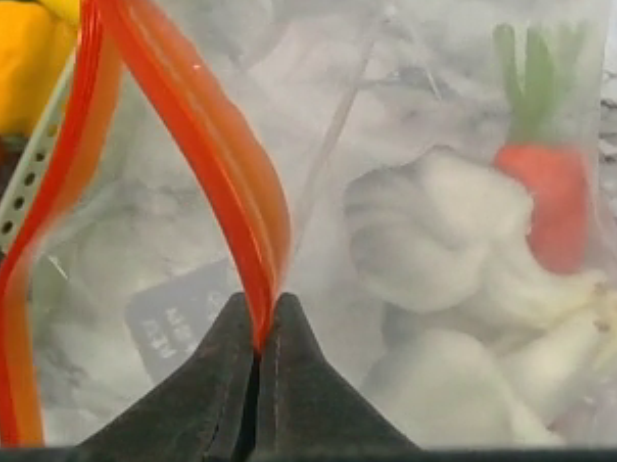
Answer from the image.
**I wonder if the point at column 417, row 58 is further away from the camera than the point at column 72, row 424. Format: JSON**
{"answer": false}

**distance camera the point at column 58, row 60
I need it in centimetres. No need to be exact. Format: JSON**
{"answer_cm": 48}

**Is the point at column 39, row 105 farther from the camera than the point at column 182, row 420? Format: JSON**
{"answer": true}

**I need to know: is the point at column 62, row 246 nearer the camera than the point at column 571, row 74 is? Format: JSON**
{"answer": false}

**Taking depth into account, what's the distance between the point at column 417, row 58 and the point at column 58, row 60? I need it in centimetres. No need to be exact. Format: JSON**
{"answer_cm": 22}

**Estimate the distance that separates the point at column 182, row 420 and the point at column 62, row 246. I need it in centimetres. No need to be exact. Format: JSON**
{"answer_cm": 45}

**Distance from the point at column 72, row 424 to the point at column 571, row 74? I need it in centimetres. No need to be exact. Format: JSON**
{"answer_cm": 35}

